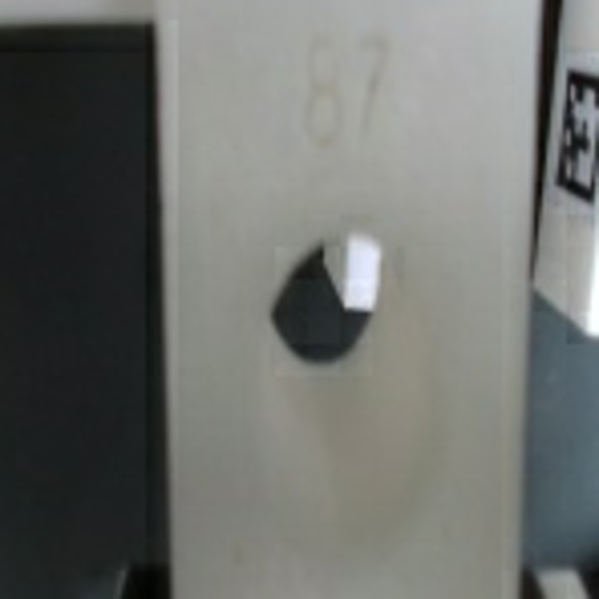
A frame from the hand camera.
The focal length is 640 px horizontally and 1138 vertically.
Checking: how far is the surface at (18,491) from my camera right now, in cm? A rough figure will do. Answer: 20cm
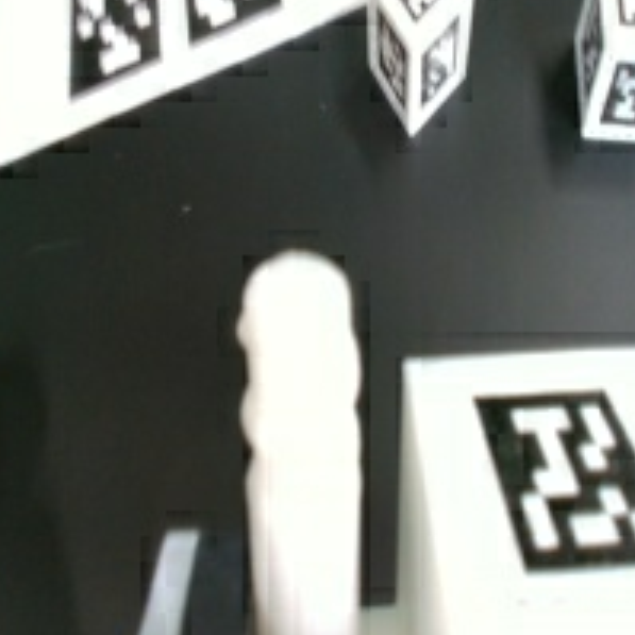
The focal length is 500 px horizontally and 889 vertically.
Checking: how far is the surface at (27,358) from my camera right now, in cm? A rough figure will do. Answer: 21cm
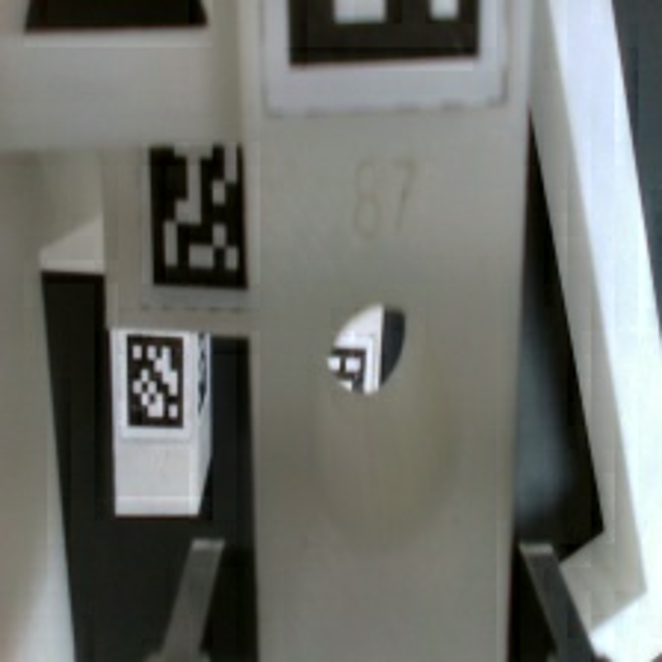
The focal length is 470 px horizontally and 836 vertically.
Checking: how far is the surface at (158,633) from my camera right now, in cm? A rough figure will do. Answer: 22cm
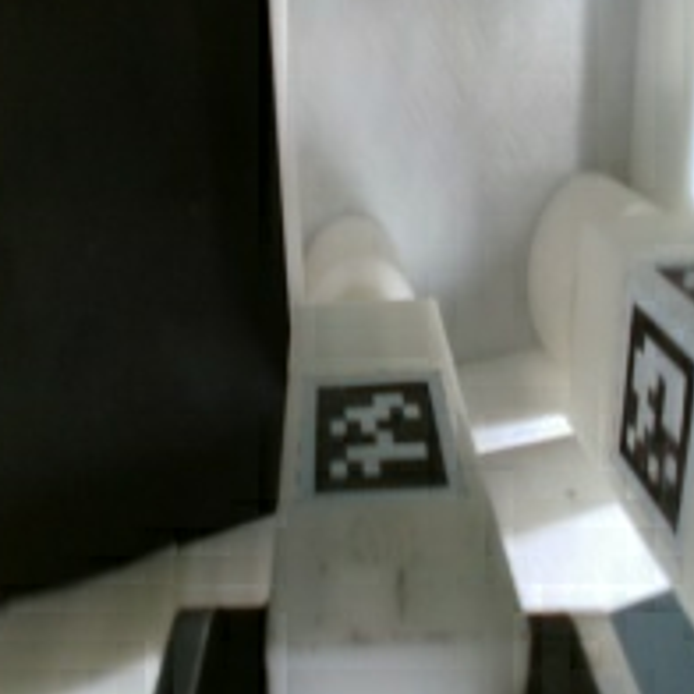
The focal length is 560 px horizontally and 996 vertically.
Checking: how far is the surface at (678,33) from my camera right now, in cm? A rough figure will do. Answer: 15cm
